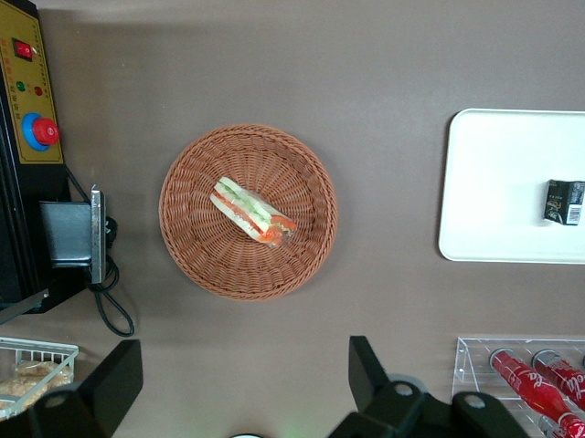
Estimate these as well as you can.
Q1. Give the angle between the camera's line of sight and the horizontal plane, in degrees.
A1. Around 81 degrees

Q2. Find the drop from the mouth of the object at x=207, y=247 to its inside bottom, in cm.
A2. Around 4.9 cm

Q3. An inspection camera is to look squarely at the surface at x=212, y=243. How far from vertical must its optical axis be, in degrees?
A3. Around 15 degrees

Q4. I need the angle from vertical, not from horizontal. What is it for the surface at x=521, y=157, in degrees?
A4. Around 90 degrees

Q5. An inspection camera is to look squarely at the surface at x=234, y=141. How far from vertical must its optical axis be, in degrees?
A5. Around 54 degrees

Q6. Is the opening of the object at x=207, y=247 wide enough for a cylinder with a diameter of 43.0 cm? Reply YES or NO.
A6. NO

